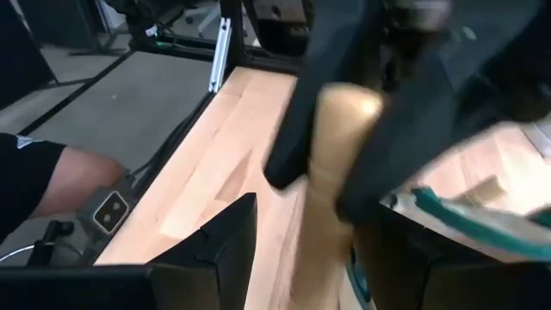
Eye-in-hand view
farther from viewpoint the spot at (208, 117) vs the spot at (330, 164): The spot at (208, 117).
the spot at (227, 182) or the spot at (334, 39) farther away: The spot at (227, 182).
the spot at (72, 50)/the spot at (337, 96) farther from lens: The spot at (72, 50).
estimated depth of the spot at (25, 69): 1.832 m.
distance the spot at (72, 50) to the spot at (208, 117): 2.581 m.
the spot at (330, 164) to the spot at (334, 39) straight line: 0.041 m.
